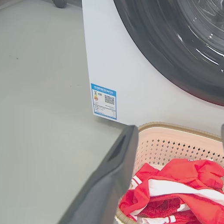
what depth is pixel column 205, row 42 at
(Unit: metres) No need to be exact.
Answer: The depth is 0.33 metres.
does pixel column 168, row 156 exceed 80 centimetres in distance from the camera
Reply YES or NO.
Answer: NO.
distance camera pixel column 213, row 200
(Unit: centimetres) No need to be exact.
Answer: It's roughly 37 centimetres from the lens.
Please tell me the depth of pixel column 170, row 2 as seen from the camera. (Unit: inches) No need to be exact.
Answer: About 12 inches.
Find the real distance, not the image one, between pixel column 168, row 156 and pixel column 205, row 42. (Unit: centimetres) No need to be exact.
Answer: Straight line: 28 centimetres.
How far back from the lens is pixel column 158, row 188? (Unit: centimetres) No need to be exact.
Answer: Its depth is about 39 centimetres.
